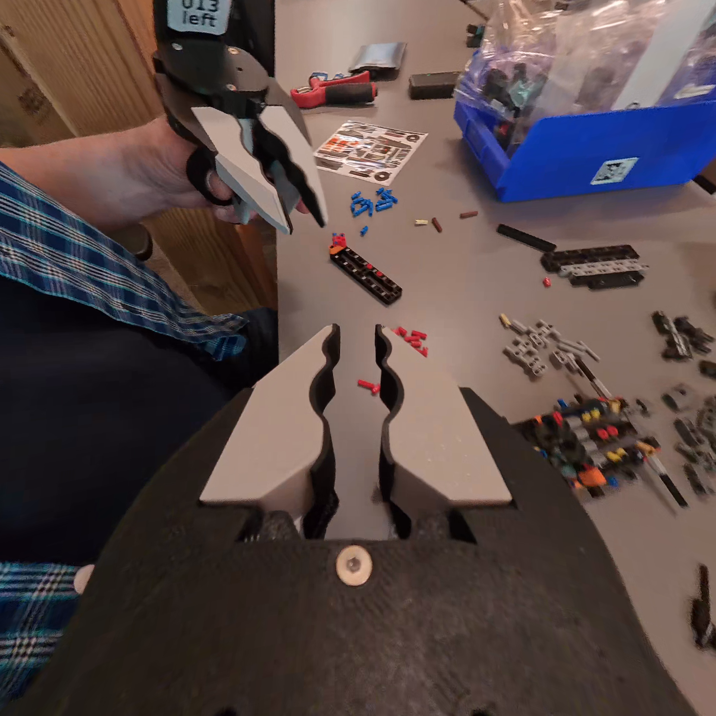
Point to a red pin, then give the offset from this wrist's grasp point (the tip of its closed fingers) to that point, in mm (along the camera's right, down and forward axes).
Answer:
[368,385], offset (9, 40, 121)

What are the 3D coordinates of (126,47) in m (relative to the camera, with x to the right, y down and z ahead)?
(-0.305, -0.409, 0.396)

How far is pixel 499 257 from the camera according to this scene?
1.171 feet

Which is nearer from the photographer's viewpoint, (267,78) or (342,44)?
(267,78)

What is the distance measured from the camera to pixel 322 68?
0.689 metres

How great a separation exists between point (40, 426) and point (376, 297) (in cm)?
27.8

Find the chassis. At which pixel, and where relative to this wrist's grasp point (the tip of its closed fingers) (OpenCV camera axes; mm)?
(593, 445), offset (147, 70, 36)

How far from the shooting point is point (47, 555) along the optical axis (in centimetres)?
15.2

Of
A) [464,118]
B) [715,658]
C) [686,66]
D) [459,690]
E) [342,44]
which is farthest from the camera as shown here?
[342,44]

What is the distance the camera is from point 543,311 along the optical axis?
1.032ft

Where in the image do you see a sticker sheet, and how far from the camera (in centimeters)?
(370, 151), 48.9 centimeters

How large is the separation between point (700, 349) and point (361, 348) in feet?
1.041

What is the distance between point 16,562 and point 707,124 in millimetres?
690

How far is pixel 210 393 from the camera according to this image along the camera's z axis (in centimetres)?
31.5

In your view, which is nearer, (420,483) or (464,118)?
(420,483)

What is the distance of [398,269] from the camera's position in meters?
0.353

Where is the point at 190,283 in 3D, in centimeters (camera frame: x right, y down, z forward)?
(-41.4, -18.2, 73.9)

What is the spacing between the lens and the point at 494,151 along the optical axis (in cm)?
38.0

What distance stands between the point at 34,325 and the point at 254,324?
0.804ft

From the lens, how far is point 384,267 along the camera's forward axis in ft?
1.164
